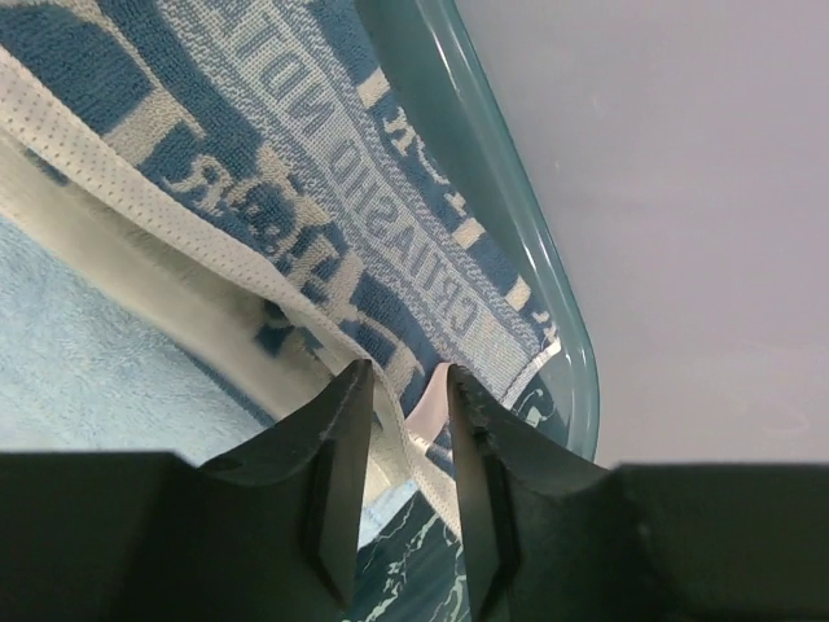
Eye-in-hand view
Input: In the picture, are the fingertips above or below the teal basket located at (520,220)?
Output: below
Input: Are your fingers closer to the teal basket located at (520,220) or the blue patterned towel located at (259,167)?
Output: the blue patterned towel
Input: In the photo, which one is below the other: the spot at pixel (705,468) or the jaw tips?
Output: the spot at pixel (705,468)
